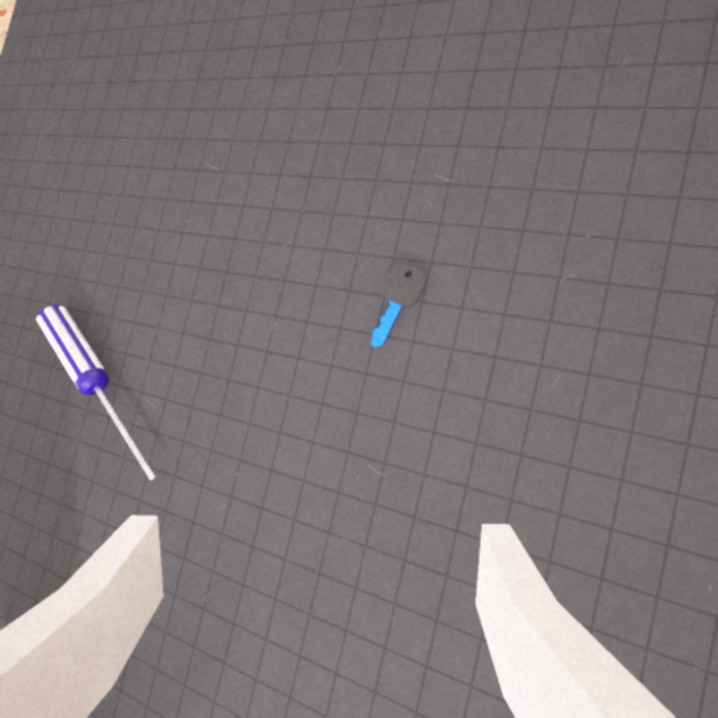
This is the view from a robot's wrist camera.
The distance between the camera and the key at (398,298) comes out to 11.6 in.
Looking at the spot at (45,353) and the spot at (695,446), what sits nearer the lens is the spot at (695,446).
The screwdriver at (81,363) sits 14.2 in from the camera.
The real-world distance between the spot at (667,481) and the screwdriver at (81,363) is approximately 13.7 in.
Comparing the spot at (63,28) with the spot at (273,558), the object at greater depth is the spot at (63,28).
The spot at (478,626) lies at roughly 10.1 in from the camera.
